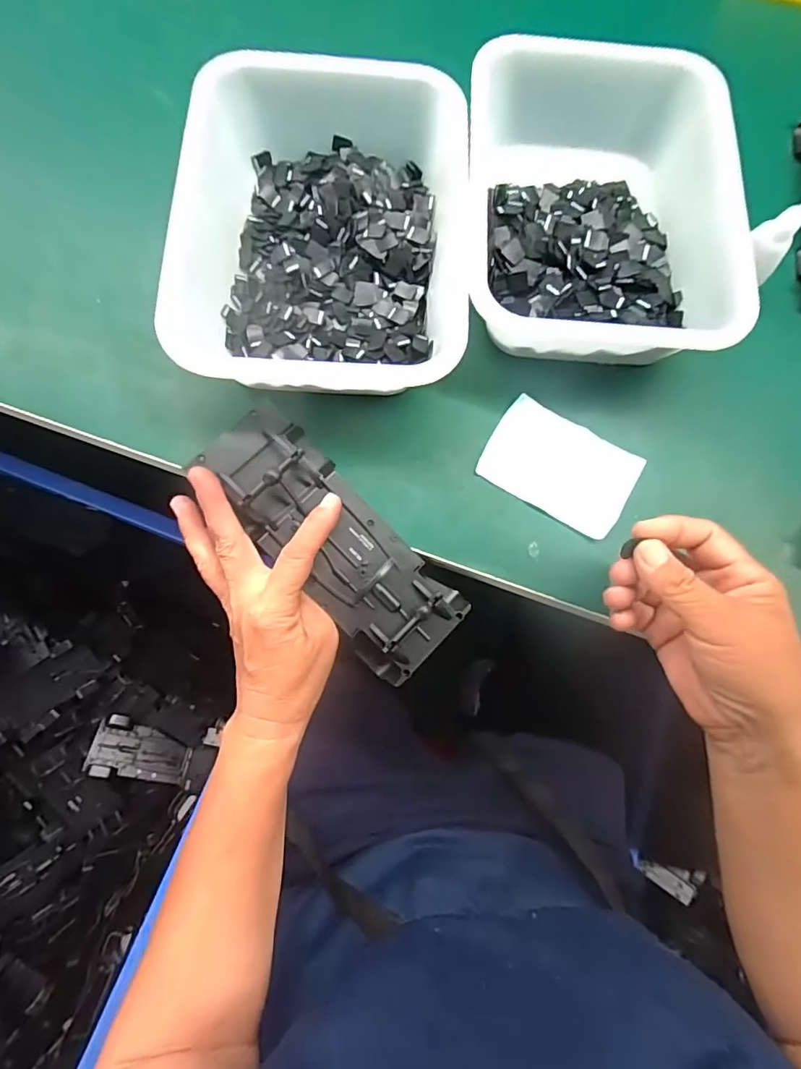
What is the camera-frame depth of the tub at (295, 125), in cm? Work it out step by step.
Edge pixels: (310, 54), (310, 391)
True span across the line of sight ≈ 23.6 cm
Span in pixels = 391 - 54 = 337 px
Focal length ≈ 500 px
Distance = focal length × true span / span in pixels = 500 × 23.6 / 337 = 35.0 cm
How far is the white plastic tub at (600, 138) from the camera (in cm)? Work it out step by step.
Edge pixels: (614, 43), (614, 364)
True span across the line of sight ≈ 23.3 cm
Span in pixels = 364 - 43 = 321 px
Distance = focal length × true span / span in pixels = 500 × 23.3 / 321 = 36.3 cm
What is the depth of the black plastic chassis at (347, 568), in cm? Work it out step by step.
Edge pixels: (224, 433), (433, 652)
True span across the line of sight ≈ 19.7 cm
Span in pixels = √((433 - 224)² + (652 - 433)²) = 303 px
Distance = focal length × true span / span in pixels = 500 × 19.7 / 303 = 32.5 cm
